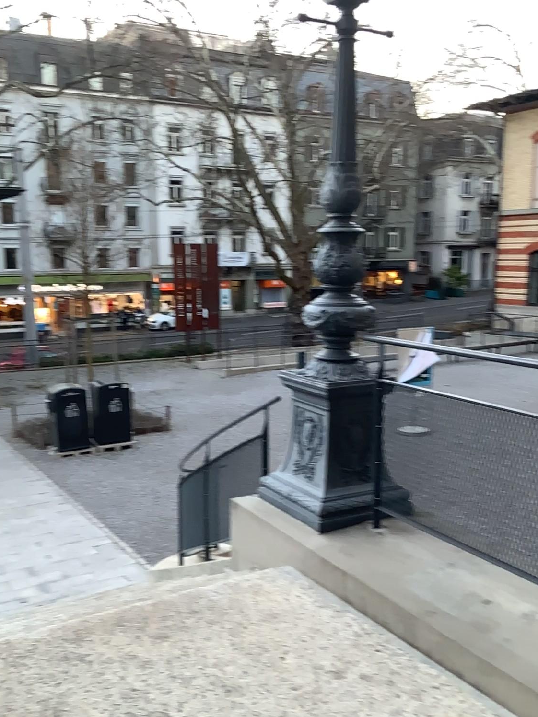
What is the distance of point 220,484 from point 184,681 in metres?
1.73

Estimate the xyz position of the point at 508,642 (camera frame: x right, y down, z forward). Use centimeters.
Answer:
(89, 105, 282)

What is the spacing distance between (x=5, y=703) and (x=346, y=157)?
2.87 metres

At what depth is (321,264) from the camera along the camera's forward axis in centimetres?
404

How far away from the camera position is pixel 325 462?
4016 millimetres

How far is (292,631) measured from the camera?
3.22 meters

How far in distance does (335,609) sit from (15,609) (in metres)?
1.42

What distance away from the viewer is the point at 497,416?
3.18 meters

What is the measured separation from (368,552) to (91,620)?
51.7 inches

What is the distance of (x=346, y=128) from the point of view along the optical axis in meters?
3.86

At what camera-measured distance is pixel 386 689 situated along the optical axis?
9.09ft

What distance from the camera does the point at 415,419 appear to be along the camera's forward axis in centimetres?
365

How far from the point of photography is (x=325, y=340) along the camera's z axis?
408 cm

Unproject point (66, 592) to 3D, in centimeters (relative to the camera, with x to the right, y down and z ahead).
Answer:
(-96, 111, 359)

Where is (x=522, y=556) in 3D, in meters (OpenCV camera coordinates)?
(1.04, 0.81, 3.13)

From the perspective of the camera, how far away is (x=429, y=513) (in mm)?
3608
